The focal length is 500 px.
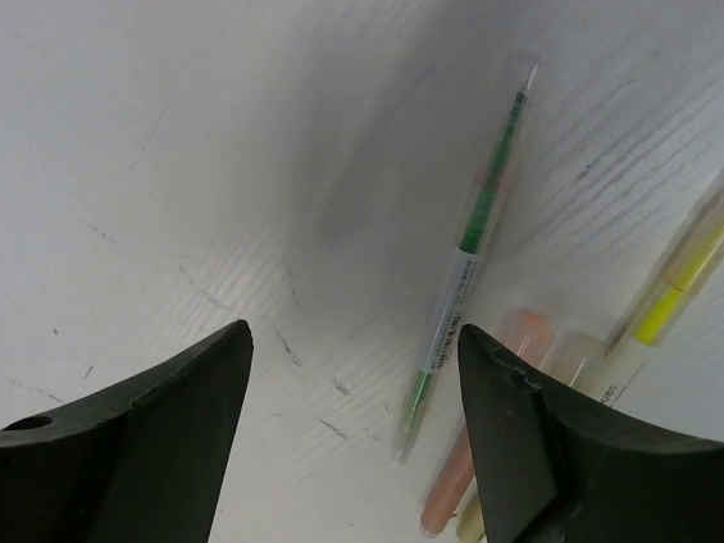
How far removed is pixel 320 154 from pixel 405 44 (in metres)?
0.039

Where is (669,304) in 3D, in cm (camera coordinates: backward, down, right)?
(-14.5, 1.0, 9.1)

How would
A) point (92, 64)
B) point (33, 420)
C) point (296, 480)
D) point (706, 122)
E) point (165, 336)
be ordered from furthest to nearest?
point (296, 480) > point (165, 336) > point (92, 64) > point (706, 122) > point (33, 420)

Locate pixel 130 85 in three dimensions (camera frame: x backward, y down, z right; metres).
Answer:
(-0.151, -0.055, -0.069)

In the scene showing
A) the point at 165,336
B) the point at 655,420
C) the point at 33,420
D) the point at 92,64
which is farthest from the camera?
the point at 165,336

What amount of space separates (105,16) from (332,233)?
88 millimetres

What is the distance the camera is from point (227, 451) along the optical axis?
13.2cm

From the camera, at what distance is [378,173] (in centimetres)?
14.8

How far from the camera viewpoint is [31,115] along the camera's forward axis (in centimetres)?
16.3

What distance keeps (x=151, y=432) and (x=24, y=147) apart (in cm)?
13.2

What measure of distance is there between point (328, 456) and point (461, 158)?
0.469ft

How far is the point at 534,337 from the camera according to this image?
16.4 cm

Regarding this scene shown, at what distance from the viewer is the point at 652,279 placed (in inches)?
5.72

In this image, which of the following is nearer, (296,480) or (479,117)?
(479,117)

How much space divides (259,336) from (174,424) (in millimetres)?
94

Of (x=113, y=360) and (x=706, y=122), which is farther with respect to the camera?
(x=113, y=360)

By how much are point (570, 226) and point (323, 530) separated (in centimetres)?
19.4

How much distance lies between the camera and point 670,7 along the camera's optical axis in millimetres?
114

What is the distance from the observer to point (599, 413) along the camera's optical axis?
8.3cm

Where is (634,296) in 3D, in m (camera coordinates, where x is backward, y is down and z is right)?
(-0.150, 0.008, 0.083)

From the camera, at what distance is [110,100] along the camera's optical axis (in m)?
0.154

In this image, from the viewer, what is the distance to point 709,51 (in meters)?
0.116

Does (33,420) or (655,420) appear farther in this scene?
(655,420)
